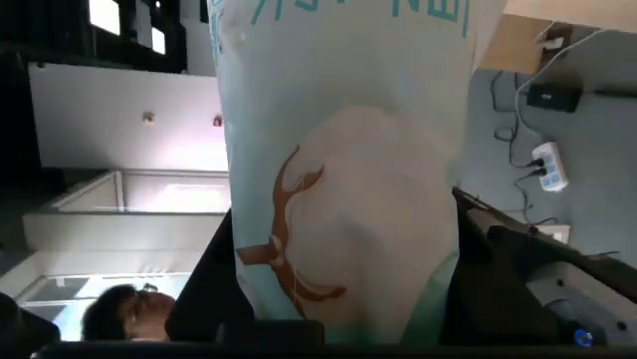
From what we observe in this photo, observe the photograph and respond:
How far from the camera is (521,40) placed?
1336 millimetres

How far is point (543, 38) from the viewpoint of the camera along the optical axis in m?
1.310
